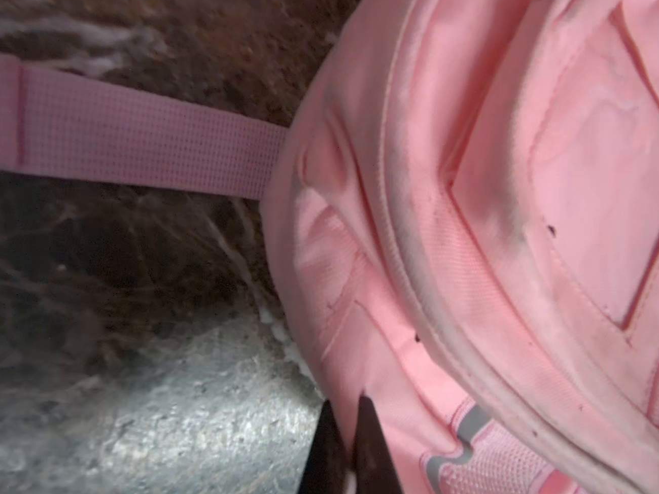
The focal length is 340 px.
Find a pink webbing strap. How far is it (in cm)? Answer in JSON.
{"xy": [20, 118], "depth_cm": 8.6}
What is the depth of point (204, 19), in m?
0.10
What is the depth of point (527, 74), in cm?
9.2
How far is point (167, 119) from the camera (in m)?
0.10
